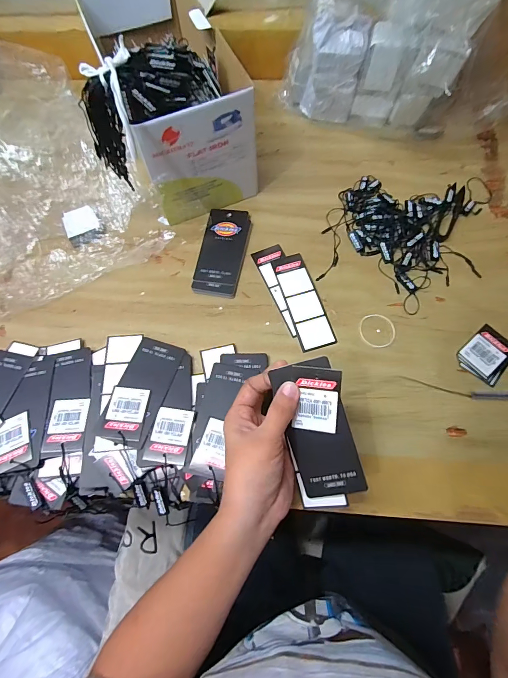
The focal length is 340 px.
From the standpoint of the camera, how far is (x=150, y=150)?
341mm

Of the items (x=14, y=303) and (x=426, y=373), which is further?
(x=14, y=303)

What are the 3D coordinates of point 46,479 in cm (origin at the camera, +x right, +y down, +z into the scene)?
(-18.6, 12.6, 30.7)

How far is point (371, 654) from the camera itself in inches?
9.76

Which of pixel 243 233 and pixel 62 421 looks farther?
pixel 243 233

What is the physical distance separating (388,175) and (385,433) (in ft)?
1.101

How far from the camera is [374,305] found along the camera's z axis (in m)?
0.381

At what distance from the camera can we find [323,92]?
45.7 cm

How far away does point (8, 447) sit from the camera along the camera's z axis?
314 millimetres

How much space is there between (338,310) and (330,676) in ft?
0.987

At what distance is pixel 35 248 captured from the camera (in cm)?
41.3

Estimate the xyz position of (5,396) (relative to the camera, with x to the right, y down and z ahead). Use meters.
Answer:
(-0.249, 0.057, 0.343)

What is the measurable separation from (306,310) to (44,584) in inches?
30.02

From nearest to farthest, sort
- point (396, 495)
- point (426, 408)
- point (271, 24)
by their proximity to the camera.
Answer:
1. point (396, 495)
2. point (426, 408)
3. point (271, 24)

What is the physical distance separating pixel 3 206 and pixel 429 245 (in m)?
0.507

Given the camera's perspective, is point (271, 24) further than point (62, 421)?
Yes

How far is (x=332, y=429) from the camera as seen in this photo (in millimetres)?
264

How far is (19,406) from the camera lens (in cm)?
33.7

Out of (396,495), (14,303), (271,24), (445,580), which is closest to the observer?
(396,495)

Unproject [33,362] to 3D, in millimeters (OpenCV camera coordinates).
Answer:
(-232, 25, 360)

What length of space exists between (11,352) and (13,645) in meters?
0.599

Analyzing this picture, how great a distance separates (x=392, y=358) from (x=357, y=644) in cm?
24.2

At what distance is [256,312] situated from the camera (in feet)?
1.259
